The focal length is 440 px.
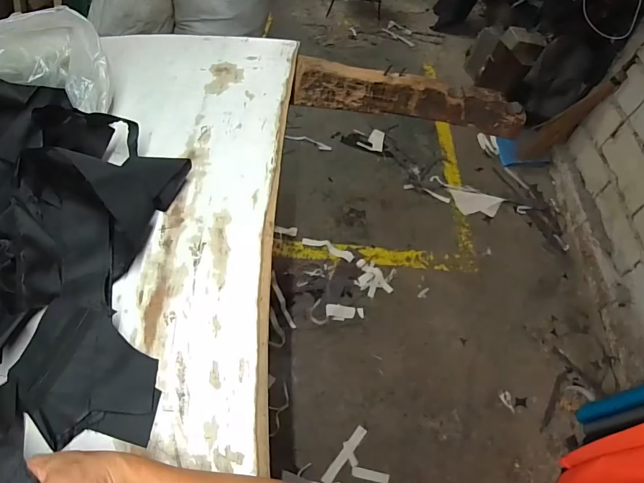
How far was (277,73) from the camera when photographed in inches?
28.57

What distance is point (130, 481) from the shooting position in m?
0.316

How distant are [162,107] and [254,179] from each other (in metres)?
0.220

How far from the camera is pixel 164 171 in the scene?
0.528 meters

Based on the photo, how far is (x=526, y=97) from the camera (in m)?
1.822

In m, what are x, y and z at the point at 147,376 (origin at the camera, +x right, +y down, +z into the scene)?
(-0.188, 0.132, 0.423)

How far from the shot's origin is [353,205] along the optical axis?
5.425ft

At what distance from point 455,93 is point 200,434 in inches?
29.43

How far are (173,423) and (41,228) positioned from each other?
269 millimetres

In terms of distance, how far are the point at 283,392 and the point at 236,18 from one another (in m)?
1.260

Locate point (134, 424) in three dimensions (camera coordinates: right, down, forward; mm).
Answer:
(-201, 174, 398)

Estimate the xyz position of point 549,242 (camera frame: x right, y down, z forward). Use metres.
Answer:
(0.953, -0.010, 1.702)

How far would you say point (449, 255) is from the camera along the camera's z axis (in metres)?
1.582

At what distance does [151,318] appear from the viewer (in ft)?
1.539

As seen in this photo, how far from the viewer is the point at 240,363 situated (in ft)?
1.496

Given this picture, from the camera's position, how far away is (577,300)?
1.542 metres
